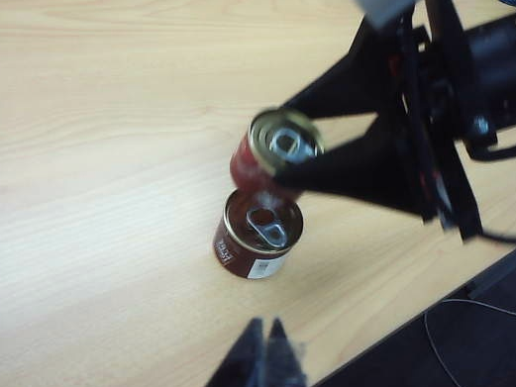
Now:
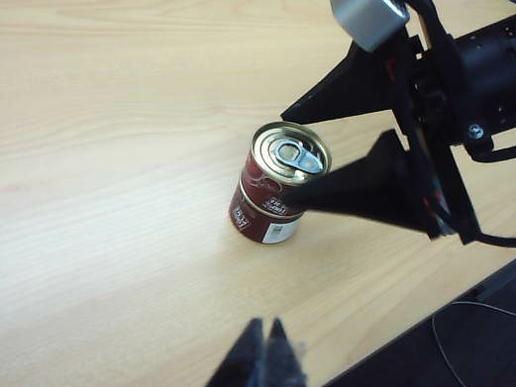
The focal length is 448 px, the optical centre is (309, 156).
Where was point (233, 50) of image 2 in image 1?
[224, 51]
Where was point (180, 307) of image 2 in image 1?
[171, 308]
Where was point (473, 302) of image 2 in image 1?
[465, 300]
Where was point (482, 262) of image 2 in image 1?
[473, 260]
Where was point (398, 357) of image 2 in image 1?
[391, 356]
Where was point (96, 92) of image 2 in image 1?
[86, 93]
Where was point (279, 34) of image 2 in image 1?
[270, 34]
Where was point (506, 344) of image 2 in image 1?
[498, 342]
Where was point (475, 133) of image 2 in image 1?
moved
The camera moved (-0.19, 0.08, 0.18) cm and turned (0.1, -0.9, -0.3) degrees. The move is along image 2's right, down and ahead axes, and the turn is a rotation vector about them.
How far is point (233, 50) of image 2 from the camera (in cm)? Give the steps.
Match in image 1: (224, 51)
Lens distortion: small
With the camera's turn undone = (224, 51) rotated by (-0.1, 0.9, 0.3) degrees = (232, 52)
Disparity in y = 52 - 50 = 2 px, too small to triangulate
Depth ≈ 48.2 cm
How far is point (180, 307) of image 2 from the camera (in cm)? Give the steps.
Match in image 1: (171, 308)
Lens distortion: small
With the camera's turn undone = (171, 308) rotated by (-0.1, 0.9, 0.3) degrees = (178, 307)
Disparity in x = 178 - 180 = -2 px, too small to triangulate
Depth ≈ 28.1 cm
